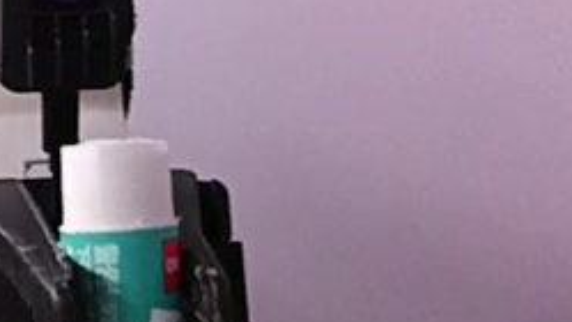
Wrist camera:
Starting at the middle of the photo, does the path to the small white cap at x=118, y=178 head towards or away from the left border? -> Towards.
Would the test x > width / 2 evaluate to true for the small white cap at x=118, y=178? -> No.
